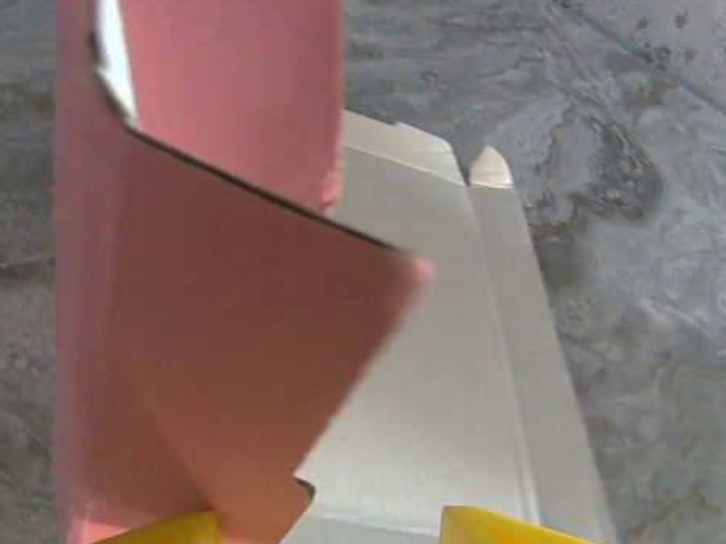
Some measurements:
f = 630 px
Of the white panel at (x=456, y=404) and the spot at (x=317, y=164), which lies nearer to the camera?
The spot at (x=317, y=164).
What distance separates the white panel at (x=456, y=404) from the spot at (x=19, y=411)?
~151 millimetres.
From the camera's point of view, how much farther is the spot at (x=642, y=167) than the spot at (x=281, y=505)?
~330 millimetres.
